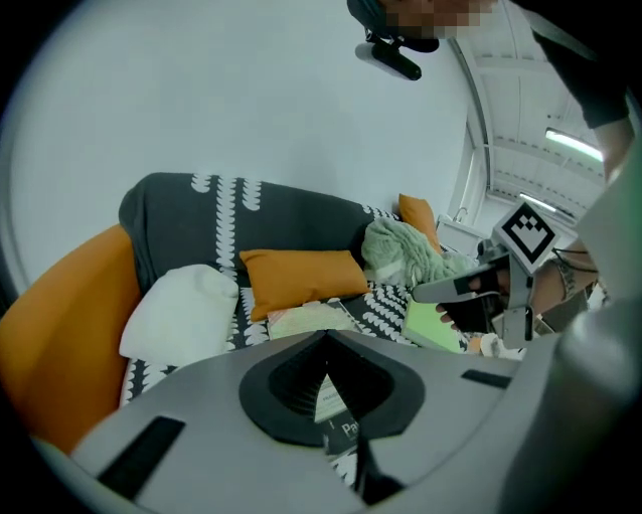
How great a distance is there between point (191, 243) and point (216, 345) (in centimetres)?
24.5

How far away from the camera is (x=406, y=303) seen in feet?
1.558

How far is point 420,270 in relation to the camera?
1.766ft

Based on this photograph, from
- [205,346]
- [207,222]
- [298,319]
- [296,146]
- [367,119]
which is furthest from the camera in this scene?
[367,119]

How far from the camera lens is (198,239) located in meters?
0.306

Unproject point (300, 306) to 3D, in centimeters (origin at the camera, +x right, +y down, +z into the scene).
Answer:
(-4.8, 11.4, 33.9)

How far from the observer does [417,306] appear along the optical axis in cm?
40.8

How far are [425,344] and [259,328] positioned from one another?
0.382 meters

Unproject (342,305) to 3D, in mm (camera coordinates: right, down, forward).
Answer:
(55, 123, 373)

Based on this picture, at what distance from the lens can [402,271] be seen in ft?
1.811

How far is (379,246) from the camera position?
54.3 centimetres

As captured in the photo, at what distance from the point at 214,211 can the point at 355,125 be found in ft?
1.958

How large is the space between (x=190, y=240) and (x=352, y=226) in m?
0.523

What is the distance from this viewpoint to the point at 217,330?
8.22 inches

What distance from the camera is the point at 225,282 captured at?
0.295 m

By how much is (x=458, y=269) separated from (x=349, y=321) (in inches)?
23.76

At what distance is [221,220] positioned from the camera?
0.331 metres

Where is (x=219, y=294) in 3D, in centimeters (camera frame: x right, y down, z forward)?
(-20.4, 7.5, 27.1)

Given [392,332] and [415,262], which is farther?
[415,262]

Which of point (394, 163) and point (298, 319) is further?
point (394, 163)

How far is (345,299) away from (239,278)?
0.304 metres

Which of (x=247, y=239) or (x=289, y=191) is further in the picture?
(x=289, y=191)

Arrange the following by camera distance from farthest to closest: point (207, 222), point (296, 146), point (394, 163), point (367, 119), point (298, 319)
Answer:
point (394, 163) > point (367, 119) > point (296, 146) > point (207, 222) > point (298, 319)
